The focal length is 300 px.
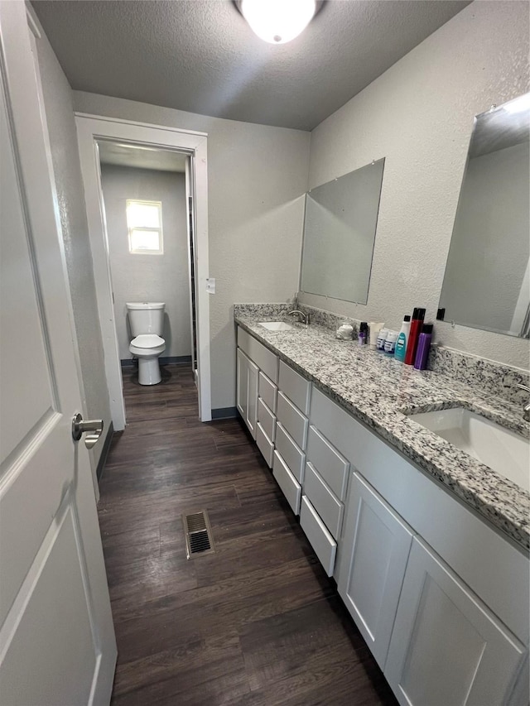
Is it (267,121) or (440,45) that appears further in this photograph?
(267,121)

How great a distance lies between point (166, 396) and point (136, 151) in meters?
2.38

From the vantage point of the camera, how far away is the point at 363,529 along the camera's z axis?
1.01 metres

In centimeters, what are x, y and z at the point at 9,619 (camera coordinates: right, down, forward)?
(-39, 41, 45)

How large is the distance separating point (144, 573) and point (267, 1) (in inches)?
95.6

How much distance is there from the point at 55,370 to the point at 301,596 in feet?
4.43

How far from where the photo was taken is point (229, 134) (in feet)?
7.22

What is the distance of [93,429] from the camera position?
0.76 m

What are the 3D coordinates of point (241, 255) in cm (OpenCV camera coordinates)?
(-19, -80, 243)

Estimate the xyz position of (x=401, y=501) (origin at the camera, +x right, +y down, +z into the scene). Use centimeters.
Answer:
(38, 42, 84)

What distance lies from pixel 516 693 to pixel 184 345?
3920 mm

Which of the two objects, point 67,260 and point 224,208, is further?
point 224,208

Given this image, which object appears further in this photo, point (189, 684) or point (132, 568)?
point (132, 568)

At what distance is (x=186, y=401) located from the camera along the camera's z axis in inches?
119

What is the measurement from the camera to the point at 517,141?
1.05 m

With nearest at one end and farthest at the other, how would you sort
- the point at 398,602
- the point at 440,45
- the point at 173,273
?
the point at 398,602
the point at 440,45
the point at 173,273

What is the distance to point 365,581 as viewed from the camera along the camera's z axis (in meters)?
1.02

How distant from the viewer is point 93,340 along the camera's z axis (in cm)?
202

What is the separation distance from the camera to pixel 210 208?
2271mm

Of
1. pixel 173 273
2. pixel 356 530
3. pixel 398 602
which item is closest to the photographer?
pixel 398 602

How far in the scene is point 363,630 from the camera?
1036 millimetres

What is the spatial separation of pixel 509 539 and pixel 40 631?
0.90 metres

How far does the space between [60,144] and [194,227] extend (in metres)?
0.93
